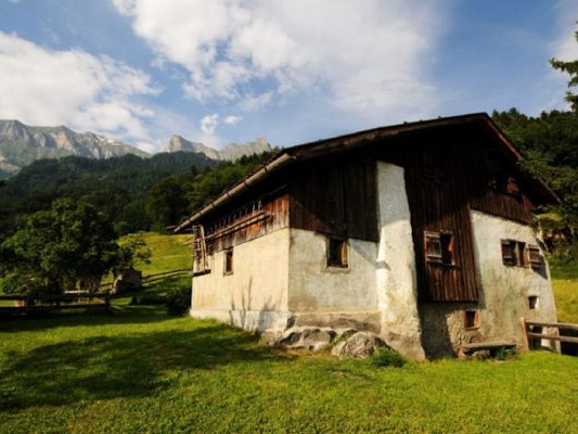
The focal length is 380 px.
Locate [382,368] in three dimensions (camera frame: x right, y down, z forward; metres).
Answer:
(2.55, 4.12, 10.34)

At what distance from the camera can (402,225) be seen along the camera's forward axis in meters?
14.0

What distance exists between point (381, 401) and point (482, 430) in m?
1.85

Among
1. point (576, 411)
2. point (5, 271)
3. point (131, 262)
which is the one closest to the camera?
point (576, 411)

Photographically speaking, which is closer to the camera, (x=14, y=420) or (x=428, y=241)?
(x=14, y=420)

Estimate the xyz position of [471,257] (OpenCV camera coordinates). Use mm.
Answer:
(7994, 1782, 16522)

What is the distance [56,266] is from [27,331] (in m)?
19.4

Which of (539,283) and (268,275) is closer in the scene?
(268,275)

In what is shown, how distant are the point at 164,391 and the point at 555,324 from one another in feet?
50.5

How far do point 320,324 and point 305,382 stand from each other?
3.60m

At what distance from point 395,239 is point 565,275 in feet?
89.4

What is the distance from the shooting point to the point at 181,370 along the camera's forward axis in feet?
30.2

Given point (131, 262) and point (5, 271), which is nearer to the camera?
point (5, 271)

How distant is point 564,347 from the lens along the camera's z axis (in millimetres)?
19146

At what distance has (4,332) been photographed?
14.7 meters

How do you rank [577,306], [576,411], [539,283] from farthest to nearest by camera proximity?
[577,306] → [539,283] → [576,411]

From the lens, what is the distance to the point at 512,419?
679 cm

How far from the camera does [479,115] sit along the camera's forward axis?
56.3 ft

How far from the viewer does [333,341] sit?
11625 mm

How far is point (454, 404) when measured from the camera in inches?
296

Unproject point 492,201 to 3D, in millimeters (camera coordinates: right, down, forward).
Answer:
(10034, -772, 18501)

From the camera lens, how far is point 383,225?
45.5ft

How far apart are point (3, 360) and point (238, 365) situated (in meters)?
6.08
